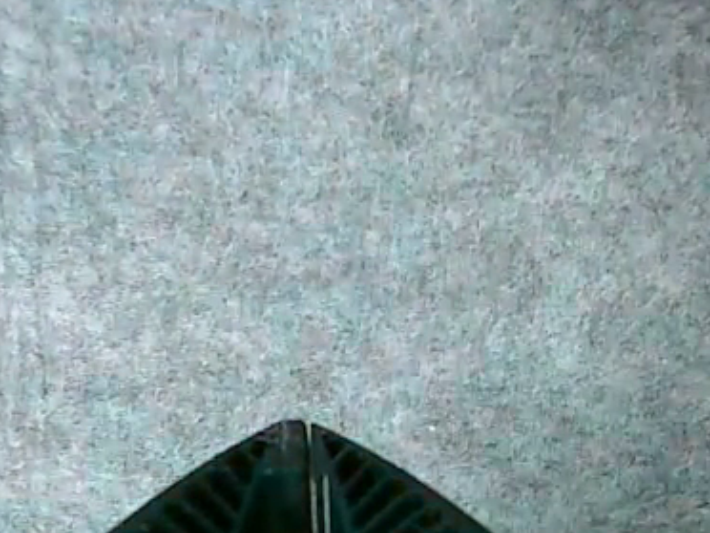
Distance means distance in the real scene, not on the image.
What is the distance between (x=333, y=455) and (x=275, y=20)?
0.11 meters

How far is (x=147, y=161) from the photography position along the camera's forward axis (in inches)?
8.10

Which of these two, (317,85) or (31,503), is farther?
(31,503)

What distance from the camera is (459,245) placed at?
21.5 centimetres

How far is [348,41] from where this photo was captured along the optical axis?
0.646 feet

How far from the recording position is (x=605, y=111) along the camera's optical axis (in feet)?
0.67

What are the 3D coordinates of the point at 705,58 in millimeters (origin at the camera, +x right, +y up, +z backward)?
(79, 47, -200)

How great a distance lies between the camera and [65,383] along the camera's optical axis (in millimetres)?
226

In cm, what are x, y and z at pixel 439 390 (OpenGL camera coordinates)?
(2.3, -3.3, -22.9)

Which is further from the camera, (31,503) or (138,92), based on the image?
(31,503)

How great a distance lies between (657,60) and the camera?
0.656 ft

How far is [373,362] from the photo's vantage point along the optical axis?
0.23 m

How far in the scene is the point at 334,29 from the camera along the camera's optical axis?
196 millimetres

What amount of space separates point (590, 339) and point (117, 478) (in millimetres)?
133

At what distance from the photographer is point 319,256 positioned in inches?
8.47

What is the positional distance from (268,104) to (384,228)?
1.60 inches

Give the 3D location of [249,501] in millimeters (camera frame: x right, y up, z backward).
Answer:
(-13, -30, -109)

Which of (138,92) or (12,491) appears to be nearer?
(138,92)

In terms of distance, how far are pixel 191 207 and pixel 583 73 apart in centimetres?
9.6

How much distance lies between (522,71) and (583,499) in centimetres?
12.0

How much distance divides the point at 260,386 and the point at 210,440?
0.02 metres
